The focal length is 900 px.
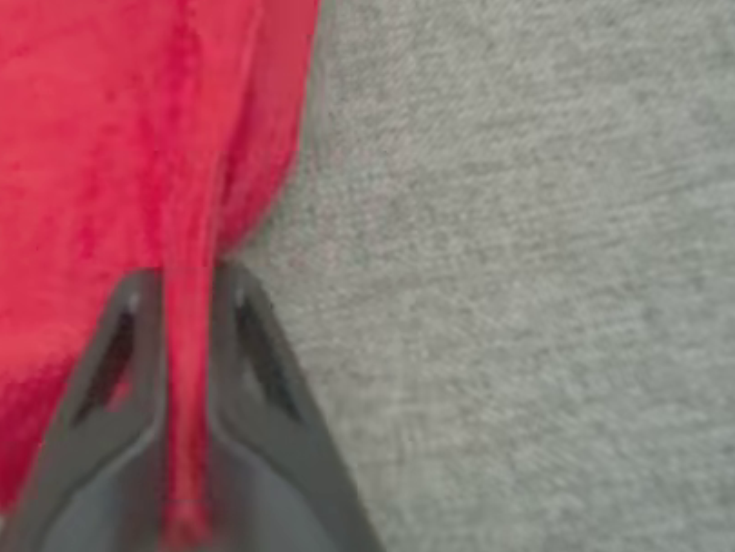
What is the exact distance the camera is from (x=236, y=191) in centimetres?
10.5

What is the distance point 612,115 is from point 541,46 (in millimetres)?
13

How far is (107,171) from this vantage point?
0.11m

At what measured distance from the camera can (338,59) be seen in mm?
120

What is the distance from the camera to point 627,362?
0.337 feet

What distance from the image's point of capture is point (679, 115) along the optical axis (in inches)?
4.55

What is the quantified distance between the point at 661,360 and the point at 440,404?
0.02m

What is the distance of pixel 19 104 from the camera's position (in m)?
0.11

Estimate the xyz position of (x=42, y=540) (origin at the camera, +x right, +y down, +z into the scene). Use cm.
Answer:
(-2.4, 2.0, 6.5)

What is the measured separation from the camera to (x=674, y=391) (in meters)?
0.10

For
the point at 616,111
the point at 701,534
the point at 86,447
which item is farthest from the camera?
the point at 616,111

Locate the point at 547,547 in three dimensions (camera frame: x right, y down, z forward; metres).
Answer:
(0.017, 0.026, 0.095)

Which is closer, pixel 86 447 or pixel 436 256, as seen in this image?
pixel 86 447

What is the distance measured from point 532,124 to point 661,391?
35mm

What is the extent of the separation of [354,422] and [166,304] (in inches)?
0.94

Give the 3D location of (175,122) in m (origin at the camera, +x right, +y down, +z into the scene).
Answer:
(-0.024, -0.019, 0.109)

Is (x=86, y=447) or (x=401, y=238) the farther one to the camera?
(x=401, y=238)

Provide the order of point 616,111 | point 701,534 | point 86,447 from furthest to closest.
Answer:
point 616,111 → point 701,534 → point 86,447

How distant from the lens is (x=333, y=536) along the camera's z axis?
0.07 metres

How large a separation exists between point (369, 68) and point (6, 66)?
4.9cm

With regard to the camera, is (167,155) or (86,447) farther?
(167,155)

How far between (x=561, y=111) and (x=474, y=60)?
0.042 feet

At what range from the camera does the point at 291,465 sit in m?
0.07
